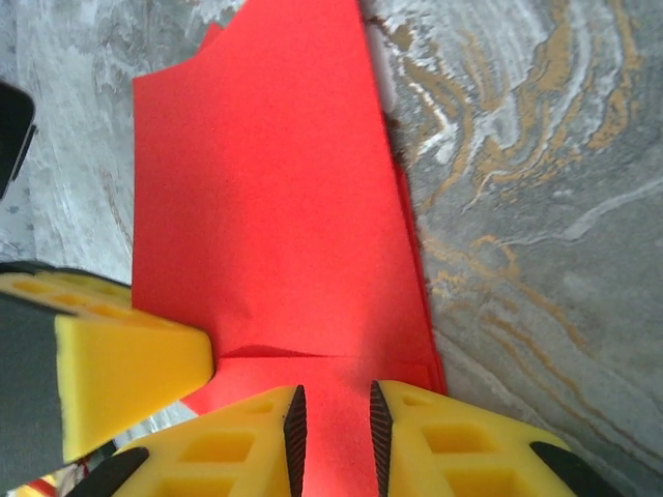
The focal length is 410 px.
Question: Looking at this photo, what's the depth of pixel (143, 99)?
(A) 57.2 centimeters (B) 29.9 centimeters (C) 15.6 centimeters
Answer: C

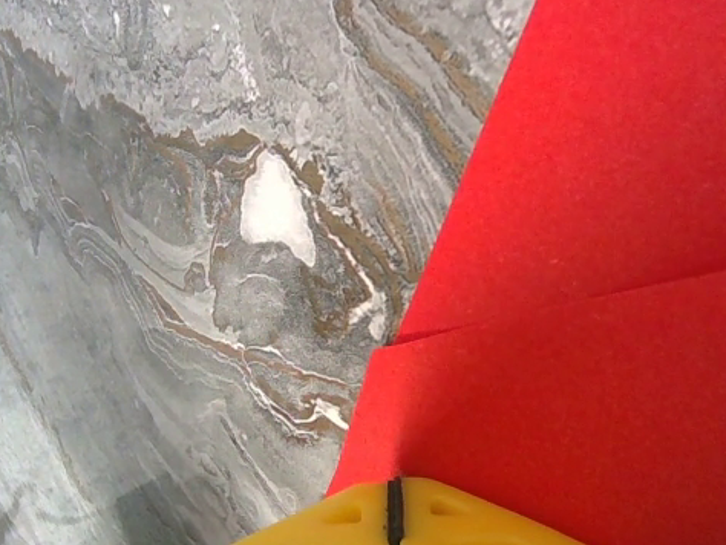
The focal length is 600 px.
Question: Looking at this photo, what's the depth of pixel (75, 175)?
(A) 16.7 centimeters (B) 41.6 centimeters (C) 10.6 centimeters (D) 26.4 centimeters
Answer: A

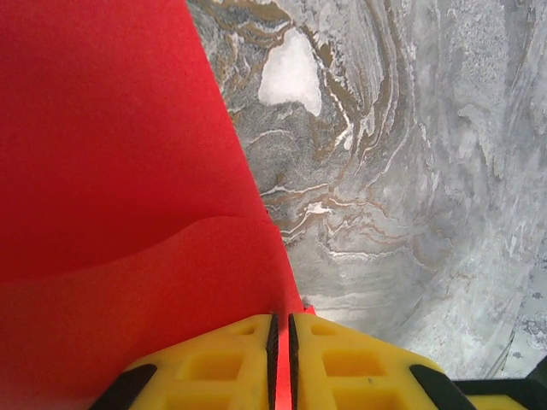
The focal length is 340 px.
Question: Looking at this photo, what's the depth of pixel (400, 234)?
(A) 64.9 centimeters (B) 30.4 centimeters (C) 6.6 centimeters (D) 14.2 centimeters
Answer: D

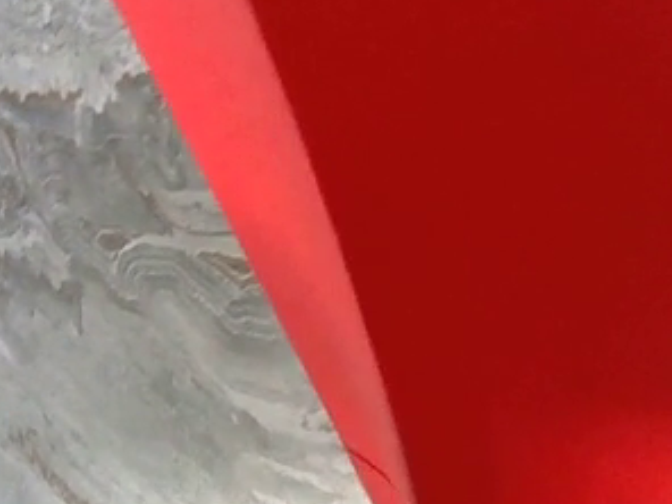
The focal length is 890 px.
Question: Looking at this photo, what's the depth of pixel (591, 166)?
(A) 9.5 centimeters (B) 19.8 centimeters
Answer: A

